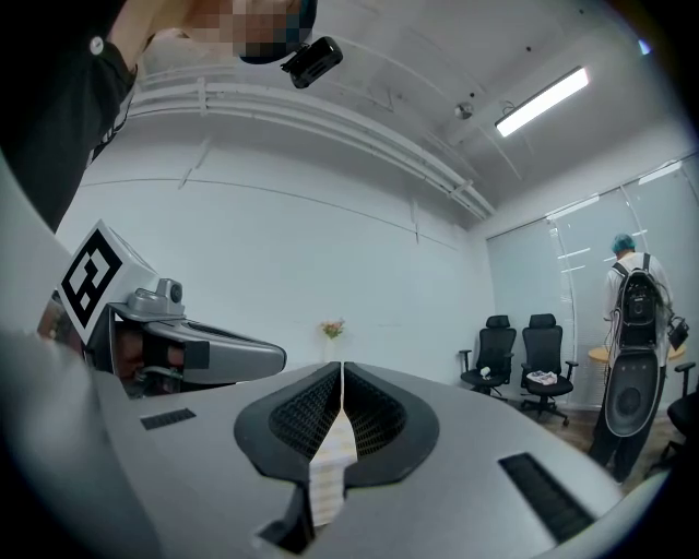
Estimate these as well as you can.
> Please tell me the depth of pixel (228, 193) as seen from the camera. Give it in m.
Approx. 1.028m.
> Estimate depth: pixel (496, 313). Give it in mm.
Approx. 1766mm.
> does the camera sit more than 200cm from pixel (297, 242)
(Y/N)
N.
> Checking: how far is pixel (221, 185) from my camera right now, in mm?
Approx. 1008mm.
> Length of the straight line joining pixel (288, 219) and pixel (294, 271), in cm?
Approx. 40.9cm.
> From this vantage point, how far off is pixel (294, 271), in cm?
Approx. 115.2cm.
